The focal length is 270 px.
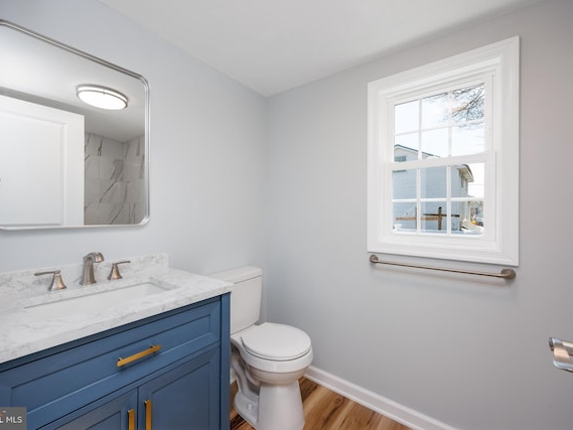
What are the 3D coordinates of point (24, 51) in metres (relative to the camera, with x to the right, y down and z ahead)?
(-1.10, -0.69, 1.12)

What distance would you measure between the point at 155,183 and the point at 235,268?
85 centimetres

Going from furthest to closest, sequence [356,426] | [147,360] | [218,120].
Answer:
[218,120]
[356,426]
[147,360]

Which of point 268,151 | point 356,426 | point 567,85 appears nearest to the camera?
point 567,85

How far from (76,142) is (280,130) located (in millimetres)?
1429

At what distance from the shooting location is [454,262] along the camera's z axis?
5.07 ft

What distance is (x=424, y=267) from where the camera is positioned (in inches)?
63.0

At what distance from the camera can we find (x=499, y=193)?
56.9 inches

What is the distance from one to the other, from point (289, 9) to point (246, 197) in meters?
1.25

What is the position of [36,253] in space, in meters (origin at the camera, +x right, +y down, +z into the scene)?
(-1.08, 0.17, 1.15)

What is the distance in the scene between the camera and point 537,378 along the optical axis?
1345 millimetres

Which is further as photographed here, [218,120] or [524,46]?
[218,120]

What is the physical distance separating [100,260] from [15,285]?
0.30 metres

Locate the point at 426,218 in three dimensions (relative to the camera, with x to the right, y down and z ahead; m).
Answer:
(0.88, 0.02, 1.75)

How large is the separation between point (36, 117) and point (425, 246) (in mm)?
2048

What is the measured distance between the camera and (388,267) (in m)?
1.76

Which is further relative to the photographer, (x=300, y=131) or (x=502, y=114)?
(x=300, y=131)

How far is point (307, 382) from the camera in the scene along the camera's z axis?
205 cm

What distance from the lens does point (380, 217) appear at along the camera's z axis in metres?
1.81

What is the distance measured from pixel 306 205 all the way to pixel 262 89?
3.34 feet

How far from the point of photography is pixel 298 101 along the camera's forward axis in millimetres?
2156

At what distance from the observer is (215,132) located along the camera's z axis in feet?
6.27

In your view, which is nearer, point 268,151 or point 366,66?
point 366,66
